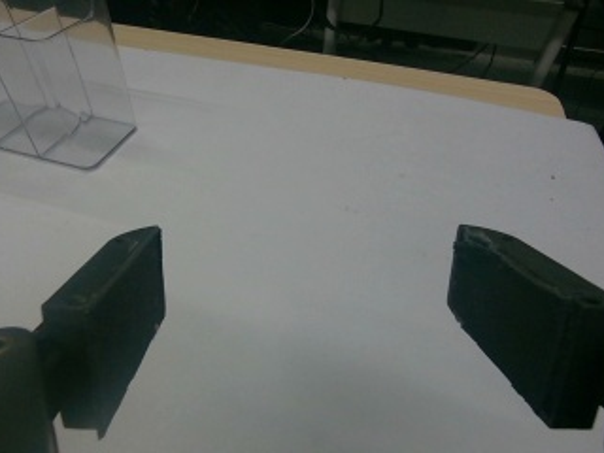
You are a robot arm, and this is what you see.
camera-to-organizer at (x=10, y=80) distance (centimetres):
22.0
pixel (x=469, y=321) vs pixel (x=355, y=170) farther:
pixel (x=355, y=170)
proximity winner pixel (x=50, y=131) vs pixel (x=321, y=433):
pixel (x=321, y=433)
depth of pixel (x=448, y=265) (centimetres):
22.5
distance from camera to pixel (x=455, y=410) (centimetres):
17.2
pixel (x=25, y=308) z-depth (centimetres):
18.7
